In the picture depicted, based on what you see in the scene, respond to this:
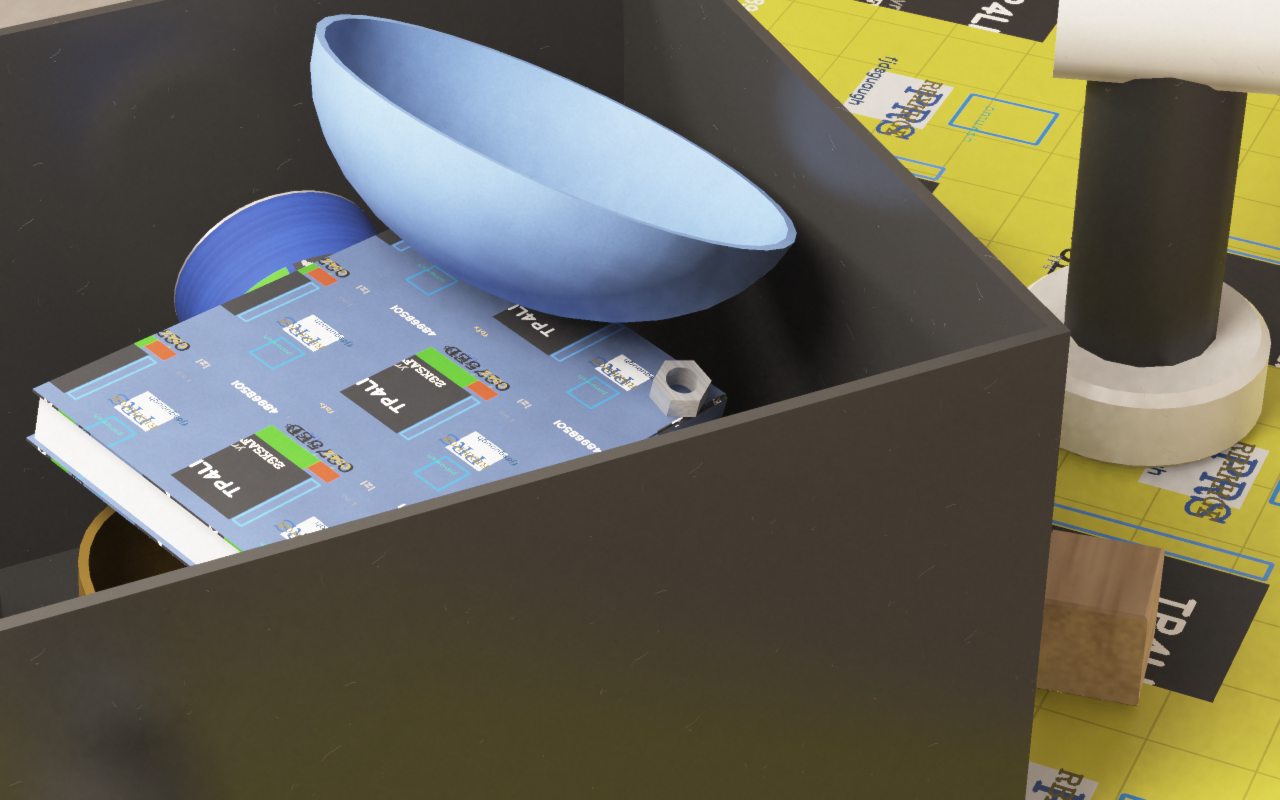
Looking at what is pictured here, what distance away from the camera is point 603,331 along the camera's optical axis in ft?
3.412

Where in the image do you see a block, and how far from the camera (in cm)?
(1098, 616), 111.0 cm

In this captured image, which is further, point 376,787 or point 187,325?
point 187,325

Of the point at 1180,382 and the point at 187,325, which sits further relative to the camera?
the point at 1180,382

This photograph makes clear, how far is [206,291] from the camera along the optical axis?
3.528 feet

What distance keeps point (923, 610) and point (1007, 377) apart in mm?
82

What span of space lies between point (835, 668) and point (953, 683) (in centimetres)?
4.7

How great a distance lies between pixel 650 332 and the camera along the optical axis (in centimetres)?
122.8

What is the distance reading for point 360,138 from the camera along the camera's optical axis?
974mm

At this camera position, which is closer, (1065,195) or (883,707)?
(883,707)

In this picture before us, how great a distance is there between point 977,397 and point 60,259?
1.180 ft

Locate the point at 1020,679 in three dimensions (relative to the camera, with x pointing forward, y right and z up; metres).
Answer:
(1.004, 0.118, -0.087)

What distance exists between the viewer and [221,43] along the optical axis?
110.5 centimetres

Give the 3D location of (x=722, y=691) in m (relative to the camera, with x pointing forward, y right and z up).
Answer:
(0.949, 0.024, -0.085)

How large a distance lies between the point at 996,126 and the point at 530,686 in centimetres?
59.9

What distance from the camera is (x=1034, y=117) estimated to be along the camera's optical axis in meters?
1.451

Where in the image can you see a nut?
(682, 377)

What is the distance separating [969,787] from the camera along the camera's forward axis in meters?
1.022

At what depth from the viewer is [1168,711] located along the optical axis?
1128 millimetres
